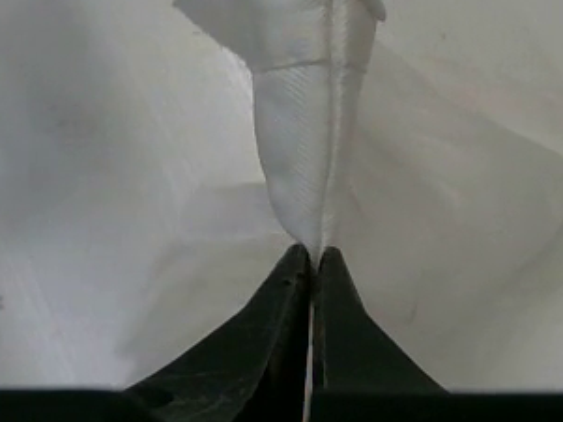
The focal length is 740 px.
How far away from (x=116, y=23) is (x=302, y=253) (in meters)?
0.390

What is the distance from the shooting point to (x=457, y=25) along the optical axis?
460 millimetres

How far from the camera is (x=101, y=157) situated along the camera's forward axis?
0.481 metres

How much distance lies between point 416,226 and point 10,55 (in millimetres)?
290

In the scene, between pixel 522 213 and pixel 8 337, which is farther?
pixel 8 337

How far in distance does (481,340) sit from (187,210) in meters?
0.198

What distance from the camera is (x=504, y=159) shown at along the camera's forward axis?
446 mm

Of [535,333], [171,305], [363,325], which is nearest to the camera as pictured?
[363,325]

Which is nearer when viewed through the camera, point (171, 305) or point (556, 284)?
point (556, 284)

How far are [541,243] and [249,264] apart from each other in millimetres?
179

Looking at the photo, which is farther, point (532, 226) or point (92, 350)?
point (92, 350)

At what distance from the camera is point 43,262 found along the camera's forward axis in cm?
47.9

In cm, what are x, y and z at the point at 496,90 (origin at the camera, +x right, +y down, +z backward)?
(13.6, -7.6, -45.2)

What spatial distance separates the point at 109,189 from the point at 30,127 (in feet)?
0.223

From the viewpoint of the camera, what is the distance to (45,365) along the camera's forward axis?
1.547ft

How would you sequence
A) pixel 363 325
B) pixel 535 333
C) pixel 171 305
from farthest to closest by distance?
pixel 171 305, pixel 535 333, pixel 363 325

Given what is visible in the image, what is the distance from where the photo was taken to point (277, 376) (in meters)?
0.084

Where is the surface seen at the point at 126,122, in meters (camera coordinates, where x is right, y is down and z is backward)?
(-0.099, -0.058, -0.481)

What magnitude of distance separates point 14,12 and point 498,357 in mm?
385

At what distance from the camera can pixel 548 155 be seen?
0.443 meters

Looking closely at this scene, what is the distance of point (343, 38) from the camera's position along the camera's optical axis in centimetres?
14.4

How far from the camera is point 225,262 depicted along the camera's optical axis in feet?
1.519

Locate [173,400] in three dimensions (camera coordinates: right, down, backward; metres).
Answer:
(-0.011, 0.019, -0.075)
